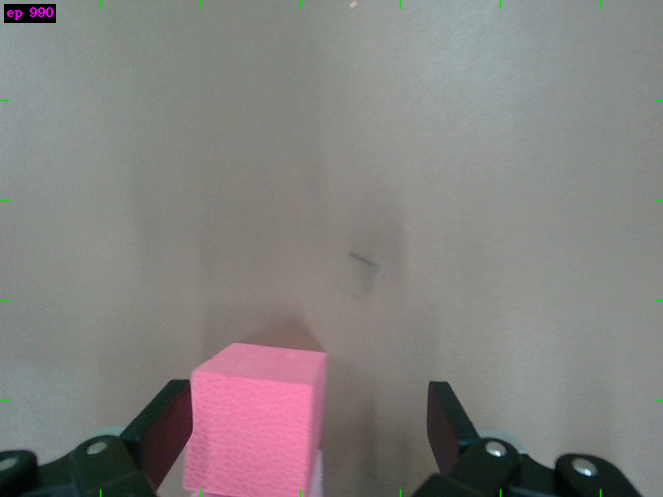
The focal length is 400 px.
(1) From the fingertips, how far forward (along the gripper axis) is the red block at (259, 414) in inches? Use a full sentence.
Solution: The gripper's remaining advance to be level with the red block at (259, 414) is 0.3 inches.
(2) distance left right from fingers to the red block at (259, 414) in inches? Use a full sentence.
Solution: Laterally, the red block at (259, 414) lies away from the gripper tips by 0.9 inches left.
